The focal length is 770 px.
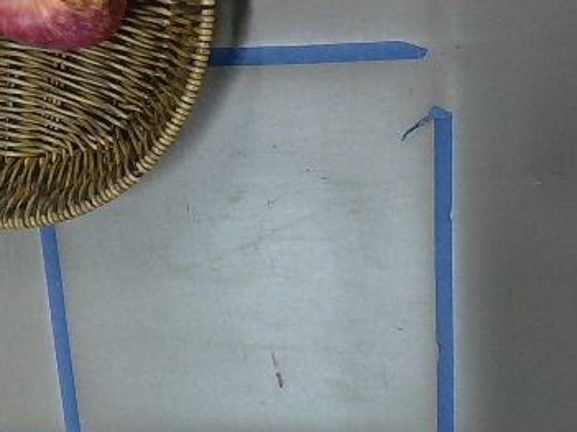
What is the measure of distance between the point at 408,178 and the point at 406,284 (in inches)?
2.50

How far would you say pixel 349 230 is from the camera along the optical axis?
1.462 ft

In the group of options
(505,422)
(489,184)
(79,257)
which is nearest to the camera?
(489,184)

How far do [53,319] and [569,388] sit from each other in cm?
32.1

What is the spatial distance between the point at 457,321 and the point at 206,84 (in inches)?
7.83

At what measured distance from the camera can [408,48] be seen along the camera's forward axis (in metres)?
0.416

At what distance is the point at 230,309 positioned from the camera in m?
0.473

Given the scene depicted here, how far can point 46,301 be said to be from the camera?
0.499 metres

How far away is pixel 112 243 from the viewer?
1.576 ft

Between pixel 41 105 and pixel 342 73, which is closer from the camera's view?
pixel 342 73

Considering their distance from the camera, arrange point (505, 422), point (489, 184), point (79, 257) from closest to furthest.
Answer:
point (489, 184), point (505, 422), point (79, 257)

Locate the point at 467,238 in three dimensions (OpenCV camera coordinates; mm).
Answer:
(102, 13, 431)

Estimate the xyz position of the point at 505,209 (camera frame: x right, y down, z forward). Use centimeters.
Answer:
(12.2, -0.4, 42.3)

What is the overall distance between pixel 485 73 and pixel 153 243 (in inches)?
8.62

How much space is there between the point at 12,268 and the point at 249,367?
0.521ft

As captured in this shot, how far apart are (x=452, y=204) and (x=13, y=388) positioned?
308mm

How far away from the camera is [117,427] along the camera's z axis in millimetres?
510

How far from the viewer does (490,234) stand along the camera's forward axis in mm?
428

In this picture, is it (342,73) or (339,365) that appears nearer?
(342,73)

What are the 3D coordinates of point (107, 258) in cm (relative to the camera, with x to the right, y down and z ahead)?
(-10.9, 2.6, 48.3)

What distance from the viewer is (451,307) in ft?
1.452

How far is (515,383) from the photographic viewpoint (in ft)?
1.458

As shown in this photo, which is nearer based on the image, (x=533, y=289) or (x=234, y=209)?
(x=533, y=289)
